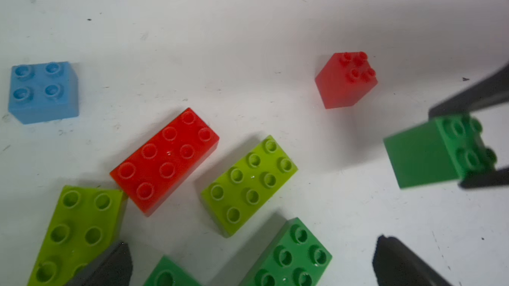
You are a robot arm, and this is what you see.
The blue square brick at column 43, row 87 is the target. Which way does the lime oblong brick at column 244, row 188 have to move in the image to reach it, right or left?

Left

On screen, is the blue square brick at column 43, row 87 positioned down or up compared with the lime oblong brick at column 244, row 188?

Up

